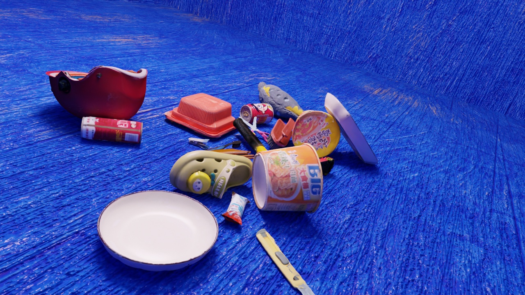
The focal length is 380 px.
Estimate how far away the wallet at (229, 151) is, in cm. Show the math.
Edges: (211, 150), (253, 158)
Physical size across the line of sight ≈ 10.2 cm
Size in pixels = sqrt((253 - 211)^2 + (158 - 150)^2) = 43 px
Depth = focal length * physical size / size in pixels = 380 * 10.2 / 43 = 90.1 cm
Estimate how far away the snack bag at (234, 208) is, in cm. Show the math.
Edges: (242, 196), (230, 221)
Physical size across the line of sight ≈ 5.6 cm
Size in pixels = sqrt((242 - 230)^2 + (221 - 196)^2) = 28 px
Depth = focal length * physical size / size in pixels = 380 * 5.6 / 28 = 76.0 cm
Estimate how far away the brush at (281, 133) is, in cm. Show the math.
Edges: (290, 117), (274, 149)
Physical size across the line of sight ≈ 10.2 cm
Size in pixels = sqrt((290 - 274)^2 + (149 - 117)^2) = 36 px
Depth = focal length * physical size / size in pixels = 380 * 10.2 / 36 = 107.7 cm
